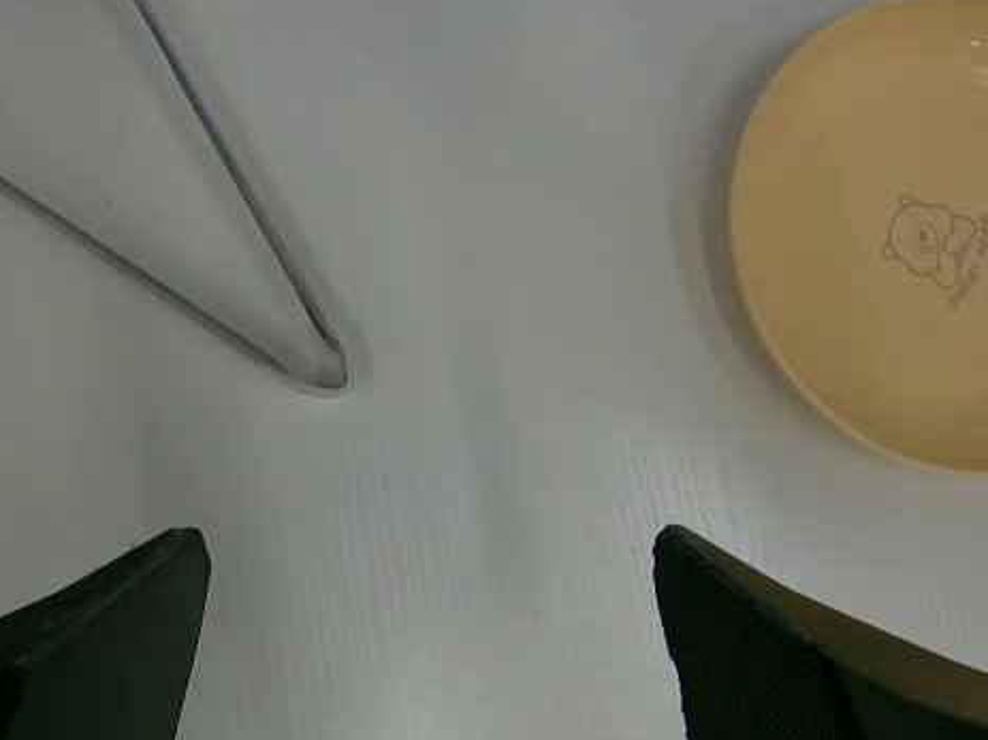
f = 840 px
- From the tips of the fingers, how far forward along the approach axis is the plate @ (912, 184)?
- Approximately 23.1cm
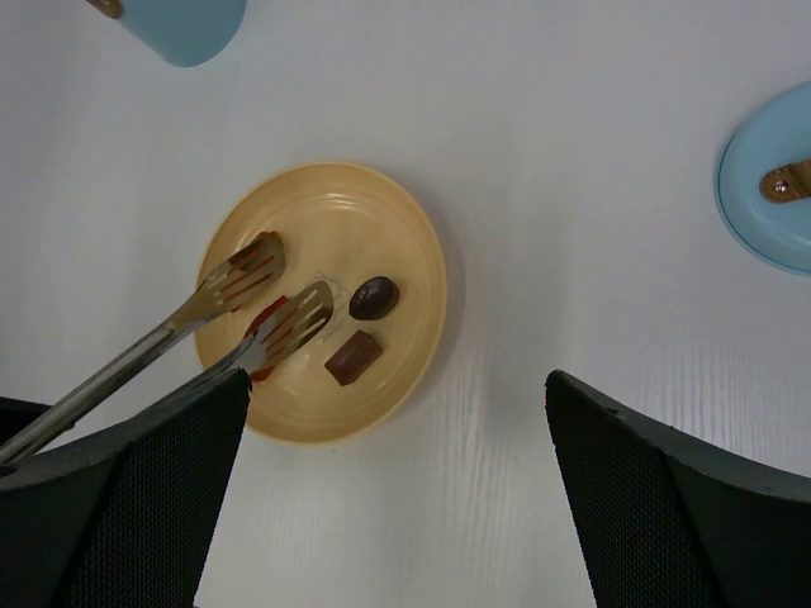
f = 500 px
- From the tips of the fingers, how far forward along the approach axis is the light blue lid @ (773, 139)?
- Approximately 16.0cm
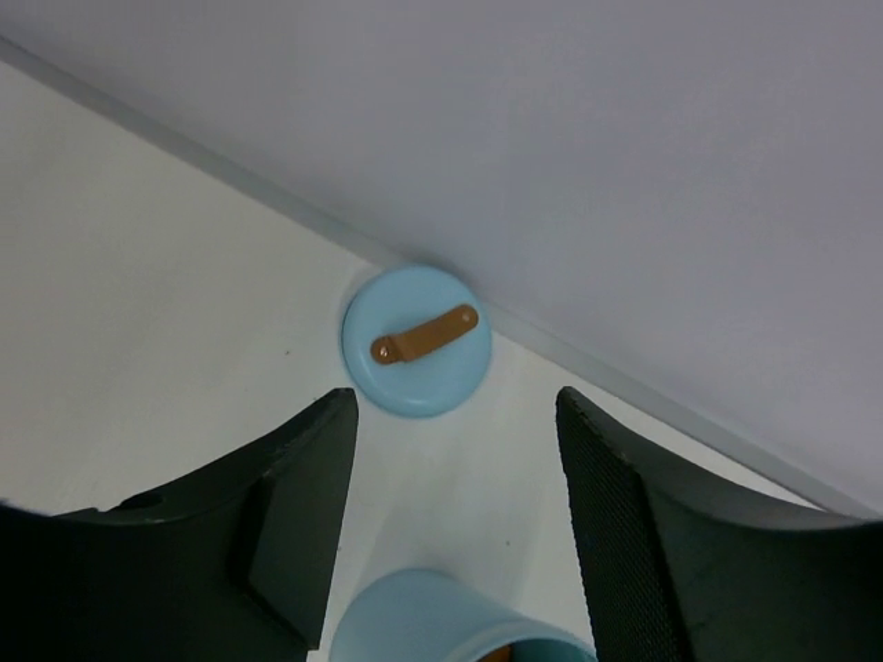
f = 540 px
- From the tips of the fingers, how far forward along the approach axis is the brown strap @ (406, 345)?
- Approximately 13.8cm
